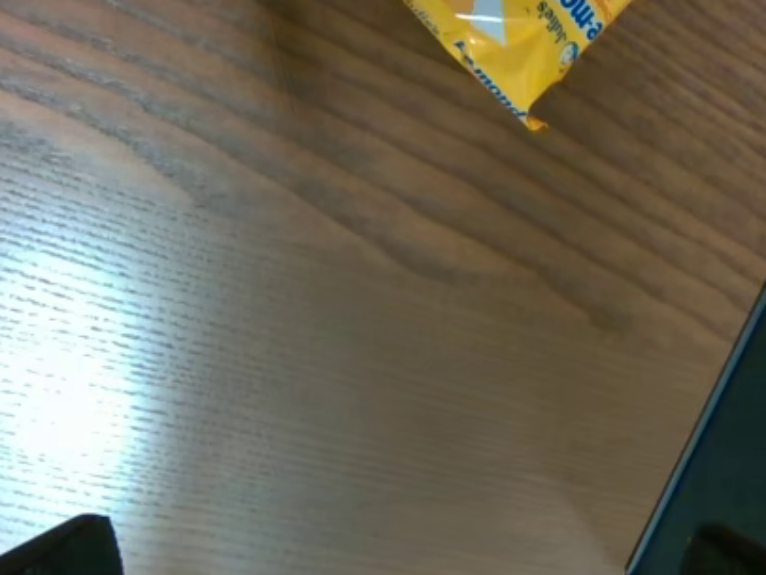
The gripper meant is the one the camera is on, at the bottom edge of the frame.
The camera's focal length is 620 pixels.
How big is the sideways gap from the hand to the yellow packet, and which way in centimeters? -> 3.5 cm to the right
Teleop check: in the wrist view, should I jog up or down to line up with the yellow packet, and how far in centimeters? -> 7.2 cm up
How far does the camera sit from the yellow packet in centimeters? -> Roughly 17.6 cm
